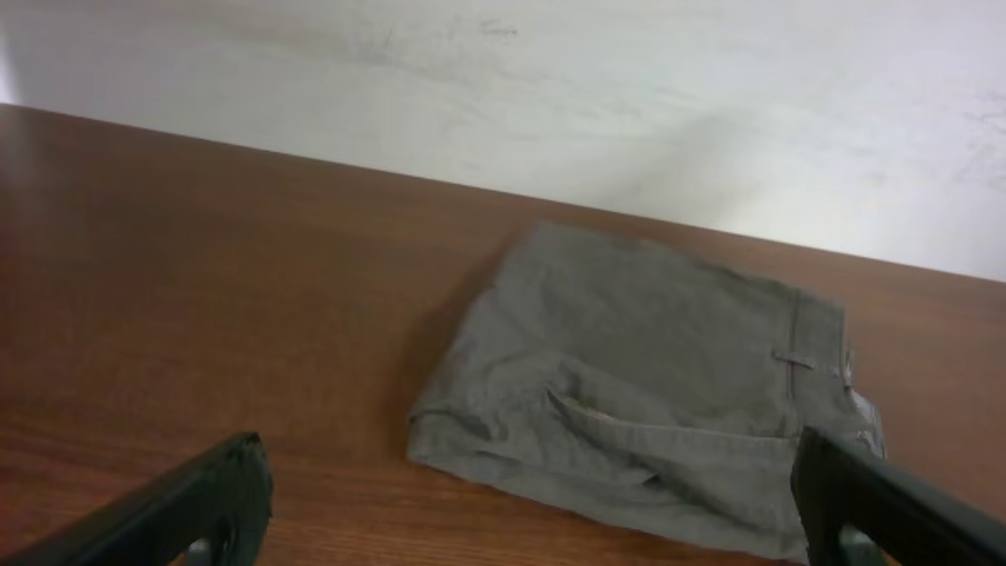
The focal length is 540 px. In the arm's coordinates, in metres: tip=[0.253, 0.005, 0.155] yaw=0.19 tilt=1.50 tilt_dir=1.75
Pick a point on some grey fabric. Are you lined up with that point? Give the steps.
Grey fabric: at (643, 368)
Going straight down, the gripper lands: below the image
Gap right in the image ≈ 0.108 m
Gap up in the image ≈ 0.229 m
Image right, in the arm's axes = (cos(yaw), sin(yaw)) = (cos(0.19), sin(0.19)) = (0.982, 0.189)
Image up, in the arm's axes = (-sin(yaw), cos(yaw)) = (-0.189, 0.982)
Move = gap right * image right + gap up * image up = 0.108 * (0.982, 0.189) + 0.229 * (-0.189, 0.982) = (0.063, 0.245) m
Target = tip + move = (0.253, 0.005) + (0.063, 0.245) = (0.316, 0.250) m
Distance to move = sqrt(0.063^2 + 0.245^2) = 0.253 m
Lined up (within 0.02 m)? 0.253 >= 0.02, so no
